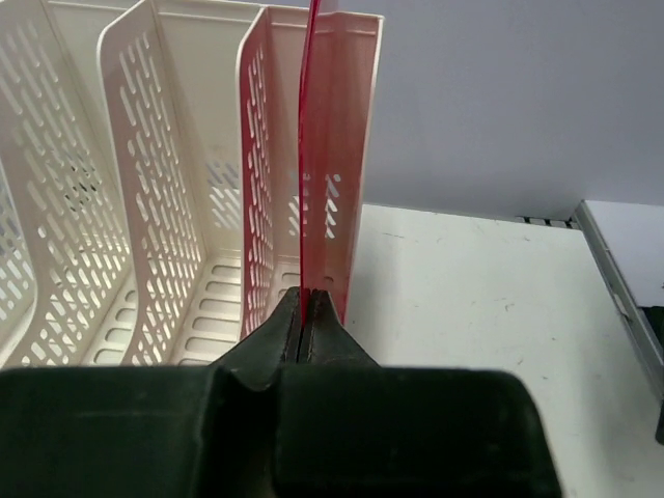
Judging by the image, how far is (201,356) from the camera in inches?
15.31

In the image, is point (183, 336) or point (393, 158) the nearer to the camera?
point (183, 336)

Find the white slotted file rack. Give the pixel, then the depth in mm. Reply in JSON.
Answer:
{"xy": [136, 187], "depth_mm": 285}

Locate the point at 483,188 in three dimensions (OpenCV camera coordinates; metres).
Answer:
(0.227, -0.092, 0.578)

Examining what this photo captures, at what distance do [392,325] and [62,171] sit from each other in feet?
1.09

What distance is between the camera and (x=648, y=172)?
54.3cm

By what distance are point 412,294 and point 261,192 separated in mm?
223

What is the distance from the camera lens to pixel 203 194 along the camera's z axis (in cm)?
40.8

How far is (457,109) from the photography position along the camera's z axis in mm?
498

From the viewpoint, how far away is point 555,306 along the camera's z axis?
0.46 metres

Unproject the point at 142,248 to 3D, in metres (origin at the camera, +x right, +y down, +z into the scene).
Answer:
(-0.137, -0.003, 0.305)

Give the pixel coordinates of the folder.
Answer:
(312, 156)

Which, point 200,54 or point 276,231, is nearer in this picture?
point 200,54

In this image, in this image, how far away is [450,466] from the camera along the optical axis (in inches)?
1.15

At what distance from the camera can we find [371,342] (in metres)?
0.41

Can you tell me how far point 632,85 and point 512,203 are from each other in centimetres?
19.4

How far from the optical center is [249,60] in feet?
0.82

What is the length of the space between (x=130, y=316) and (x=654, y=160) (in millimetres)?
669

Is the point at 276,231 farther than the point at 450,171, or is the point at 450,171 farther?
the point at 450,171
